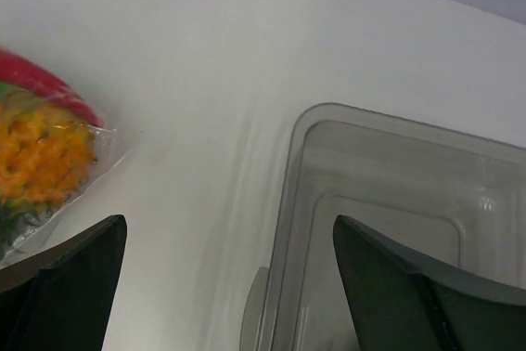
[INFO] the bag at 15,150 camera distance: 0.29 meters
[INFO] lateral correction for the bag at 15,150: 0.17 meters left
